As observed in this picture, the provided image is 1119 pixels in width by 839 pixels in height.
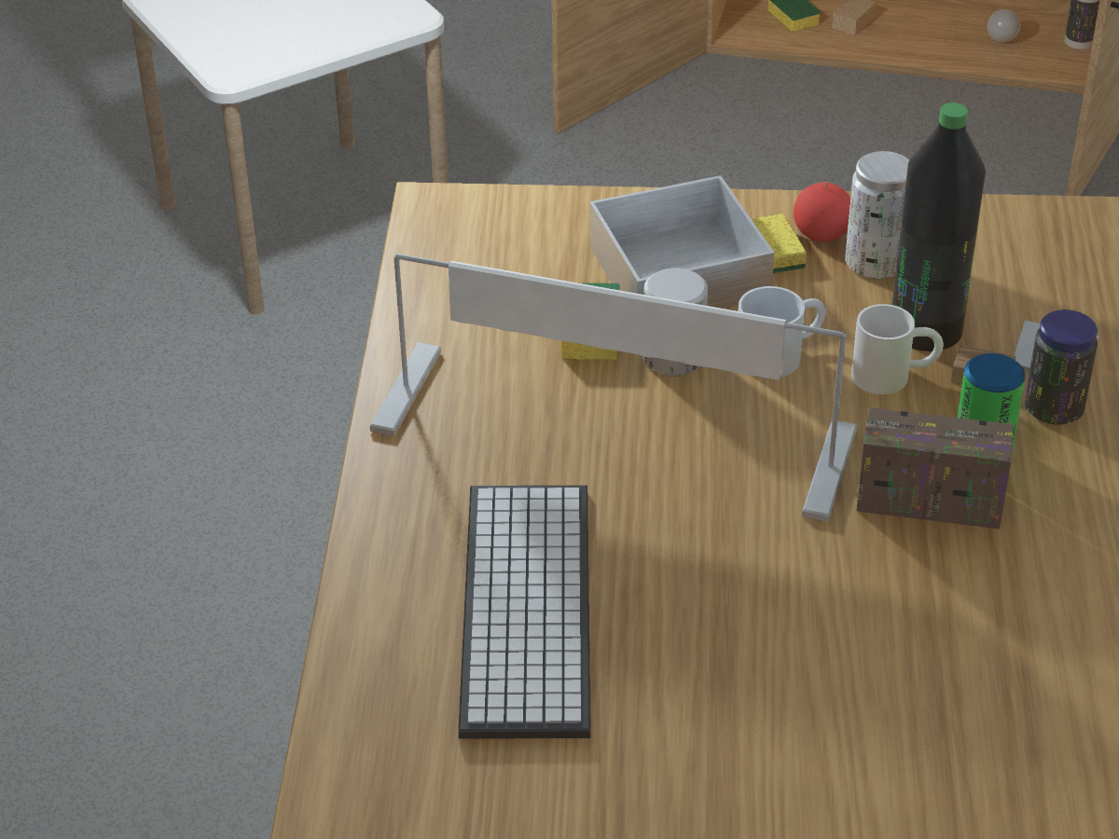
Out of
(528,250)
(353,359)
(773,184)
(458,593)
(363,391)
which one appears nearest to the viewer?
(458,593)

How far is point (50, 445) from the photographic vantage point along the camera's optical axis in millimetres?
3494

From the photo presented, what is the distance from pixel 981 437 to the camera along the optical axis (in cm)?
228.3

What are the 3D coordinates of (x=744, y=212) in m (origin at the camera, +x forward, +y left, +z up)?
(2.657, -0.231, 0.259)

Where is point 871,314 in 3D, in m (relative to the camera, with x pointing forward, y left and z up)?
(2.492, -0.365, 0.123)

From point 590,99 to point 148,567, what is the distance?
56.71 inches

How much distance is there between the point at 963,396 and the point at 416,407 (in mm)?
627

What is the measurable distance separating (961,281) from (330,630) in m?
0.853

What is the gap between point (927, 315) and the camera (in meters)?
2.519

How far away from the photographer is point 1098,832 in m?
2.004

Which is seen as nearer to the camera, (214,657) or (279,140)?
(214,657)

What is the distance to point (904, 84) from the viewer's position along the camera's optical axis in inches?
169.55

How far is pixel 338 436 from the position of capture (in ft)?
11.490

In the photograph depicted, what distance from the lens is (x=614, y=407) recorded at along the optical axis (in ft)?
8.138

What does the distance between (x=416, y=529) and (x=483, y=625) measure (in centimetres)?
17.8

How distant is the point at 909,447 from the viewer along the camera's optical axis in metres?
2.273

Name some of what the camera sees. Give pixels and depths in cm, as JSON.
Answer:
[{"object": "jar", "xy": [1061, 366], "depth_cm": 238.7}]
